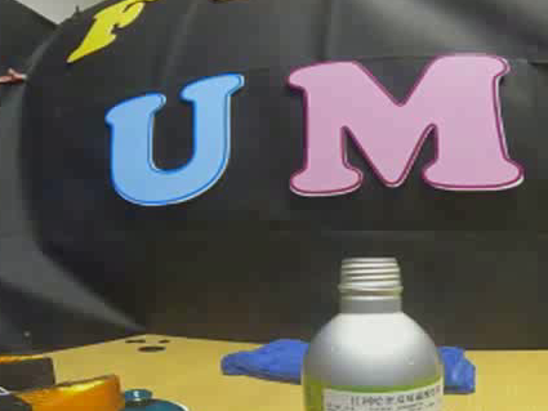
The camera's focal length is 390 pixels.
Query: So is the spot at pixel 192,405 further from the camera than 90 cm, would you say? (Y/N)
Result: N.
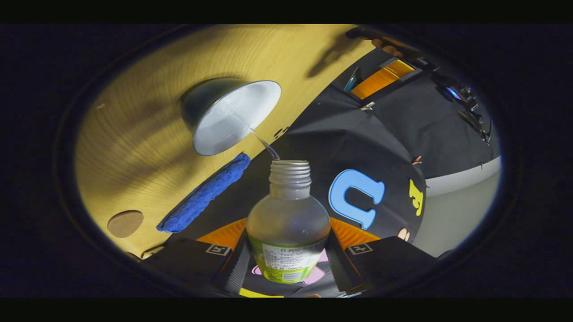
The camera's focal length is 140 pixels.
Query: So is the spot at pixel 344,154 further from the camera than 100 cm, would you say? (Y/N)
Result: N.
